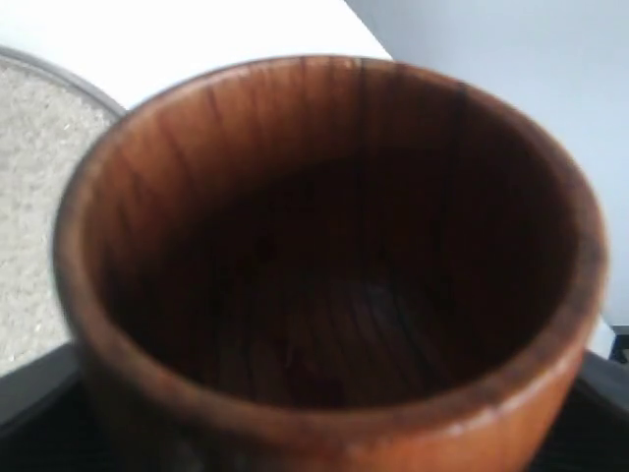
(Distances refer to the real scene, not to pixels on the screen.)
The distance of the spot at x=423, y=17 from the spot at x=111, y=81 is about 29.4 centimetres.
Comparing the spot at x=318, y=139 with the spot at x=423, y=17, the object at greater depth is the spot at x=423, y=17.
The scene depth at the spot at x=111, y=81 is 33.0 centimetres.
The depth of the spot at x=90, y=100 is 30.8 centimetres.
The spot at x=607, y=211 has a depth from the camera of 49.0 centimetres.
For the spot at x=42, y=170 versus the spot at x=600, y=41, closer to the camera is the spot at x=42, y=170.
